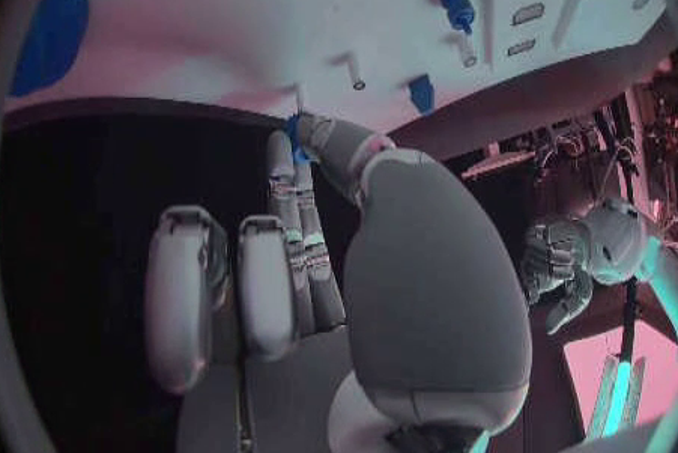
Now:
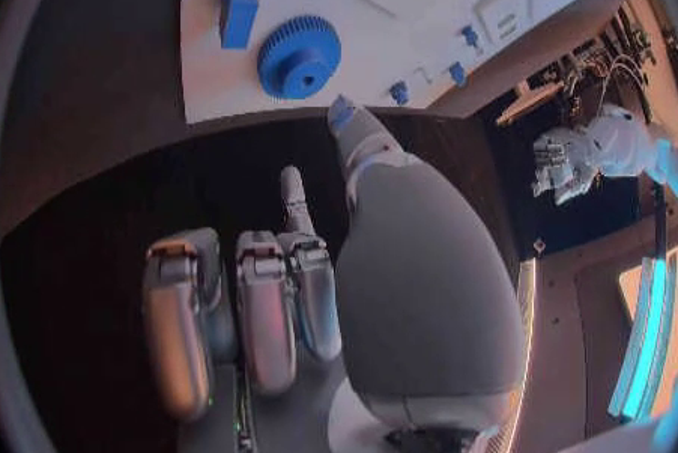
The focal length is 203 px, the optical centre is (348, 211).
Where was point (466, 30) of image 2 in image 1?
out of view
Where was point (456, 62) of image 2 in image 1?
[424, 73]
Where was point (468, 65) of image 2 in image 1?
[443, 89]
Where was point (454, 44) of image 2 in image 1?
[423, 24]
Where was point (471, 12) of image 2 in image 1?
out of view
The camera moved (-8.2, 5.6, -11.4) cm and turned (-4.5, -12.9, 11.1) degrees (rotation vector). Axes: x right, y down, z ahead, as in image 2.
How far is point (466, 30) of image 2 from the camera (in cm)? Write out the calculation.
Same point in image 1: out of view, so can't triangulate
Depth ≈ 16.6 cm
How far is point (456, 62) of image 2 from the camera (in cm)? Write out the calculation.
Same point in image 1: (424, 73)
Lens distortion: too large to triangulate
Depth ≈ 23.6 cm
